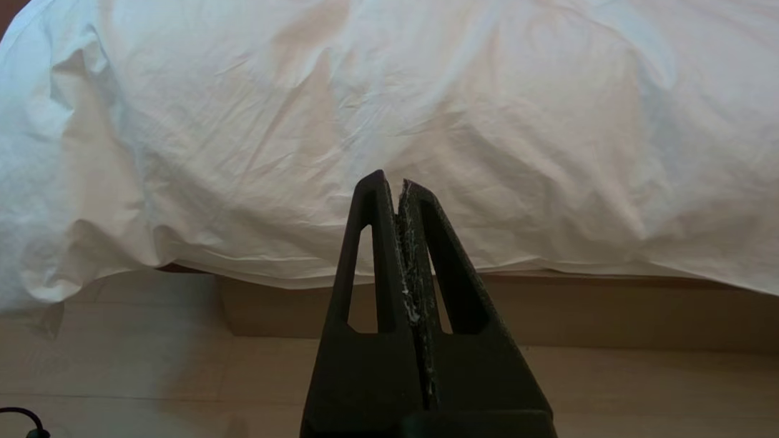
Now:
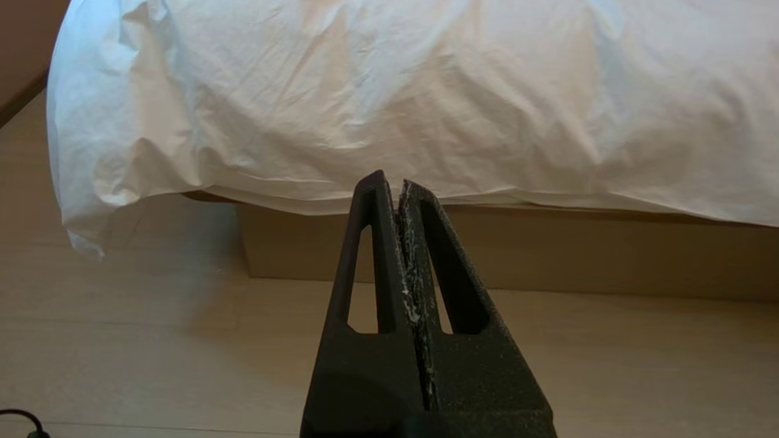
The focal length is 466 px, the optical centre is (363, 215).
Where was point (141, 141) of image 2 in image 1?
[79, 223]
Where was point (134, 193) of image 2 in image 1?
[74, 284]
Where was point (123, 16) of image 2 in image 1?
[54, 67]
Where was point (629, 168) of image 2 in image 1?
[680, 241]
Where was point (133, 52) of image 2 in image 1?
[67, 112]
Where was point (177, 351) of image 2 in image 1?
[147, 431]
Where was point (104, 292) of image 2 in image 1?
[67, 358]
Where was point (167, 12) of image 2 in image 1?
[107, 62]
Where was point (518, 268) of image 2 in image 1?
[535, 324]
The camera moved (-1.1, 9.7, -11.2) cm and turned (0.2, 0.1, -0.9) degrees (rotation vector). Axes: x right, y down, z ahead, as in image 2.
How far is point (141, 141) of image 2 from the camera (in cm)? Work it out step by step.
In image 1: (79, 223)
Lens distortion: small
With the camera's turn undone = (79, 223) rotated by (-0.2, -0.1, 0.9) degrees = (78, 220)
Parallax in y = 220 - 141 = 79 px
Pixels from centre = 220 - 215 = 5 px
Depth = (focal length · move down - pixels from centre · move ahead) / parallax = (466 · 9.7 - 5 · (-11.2)) / 79 = (4520.2 - (-56)) / 79 = 4576.2 / 79 = 57.9 cm
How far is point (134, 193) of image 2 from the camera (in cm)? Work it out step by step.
In image 1: (74, 284)
Lens distortion: small
With the camera's turn undone = (74, 284) rotated by (-0.2, -0.1, 0.9) degrees = (72, 281)
Parallax in y = 281 - 193 = 88 px
Pixels from centre = 281 - 215 = 66 px
Depth = (focal length · move down - pixels from centre · move ahead) / parallax = (466 · 9.7 - 66 · (-11.2)) / 88 = (4520.2 - (-739.2)) / 88 = 5259.4 / 88 = 59.8 cm
